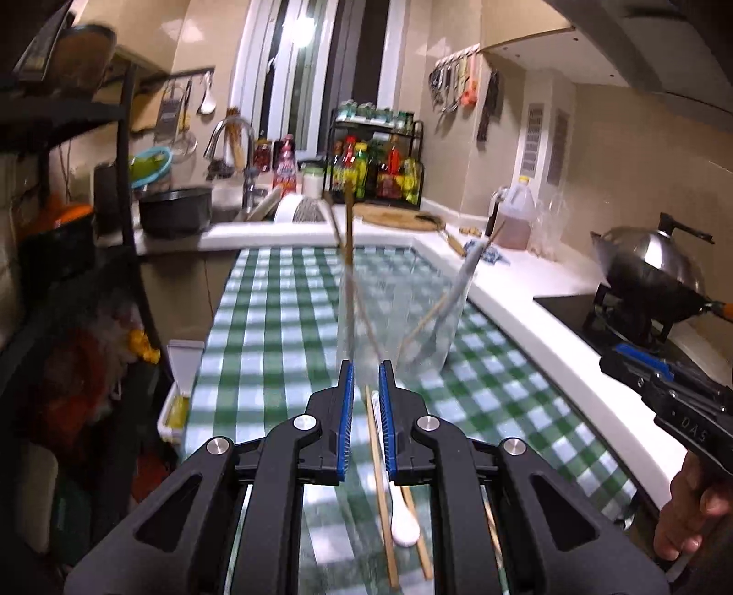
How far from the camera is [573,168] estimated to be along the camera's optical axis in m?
0.746

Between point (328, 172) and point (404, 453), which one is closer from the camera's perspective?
point (404, 453)

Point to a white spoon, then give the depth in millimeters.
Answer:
[403, 527], 173 millimeters

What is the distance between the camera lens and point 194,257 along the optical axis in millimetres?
649

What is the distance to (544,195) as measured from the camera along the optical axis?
2.646ft

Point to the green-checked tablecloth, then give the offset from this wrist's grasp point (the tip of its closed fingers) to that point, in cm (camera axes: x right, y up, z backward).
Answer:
[275,329], offset (-14.1, -1.4, -28.4)

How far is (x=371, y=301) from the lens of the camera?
28.2 cm

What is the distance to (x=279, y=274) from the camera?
0.584 metres

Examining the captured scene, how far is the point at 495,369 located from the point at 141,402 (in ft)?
2.829

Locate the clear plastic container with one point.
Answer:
(396,321)

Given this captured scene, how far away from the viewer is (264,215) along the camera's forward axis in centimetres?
86.6

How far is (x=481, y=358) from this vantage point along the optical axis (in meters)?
0.406

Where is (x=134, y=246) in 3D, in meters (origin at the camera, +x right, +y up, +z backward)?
(-0.625, 0.138, -0.555)

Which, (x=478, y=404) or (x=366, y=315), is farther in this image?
(x=478, y=404)

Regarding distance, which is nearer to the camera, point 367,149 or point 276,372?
point 276,372

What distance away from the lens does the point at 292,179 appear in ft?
3.540

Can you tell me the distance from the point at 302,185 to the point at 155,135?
0.762m

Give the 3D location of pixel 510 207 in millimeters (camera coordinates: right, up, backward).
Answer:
(453, 287, -779)

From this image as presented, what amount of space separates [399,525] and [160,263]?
799mm

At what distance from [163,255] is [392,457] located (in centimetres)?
80.1
